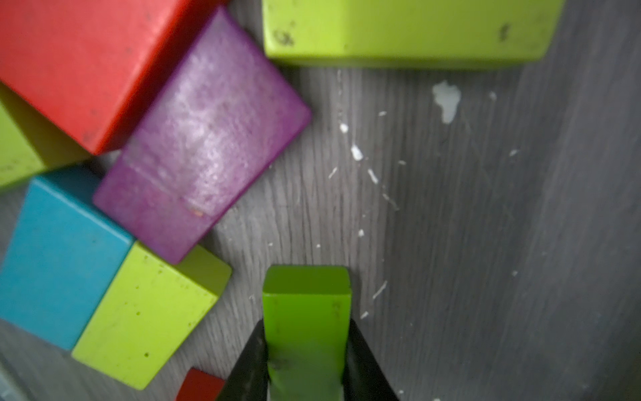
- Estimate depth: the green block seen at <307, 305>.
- Approximately 75mm
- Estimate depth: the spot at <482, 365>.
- Approximately 100mm
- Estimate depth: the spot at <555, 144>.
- Approximately 68mm
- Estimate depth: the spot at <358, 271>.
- Approximately 85mm
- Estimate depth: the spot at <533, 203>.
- Approximately 74mm
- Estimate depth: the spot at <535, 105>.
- Approximately 64mm
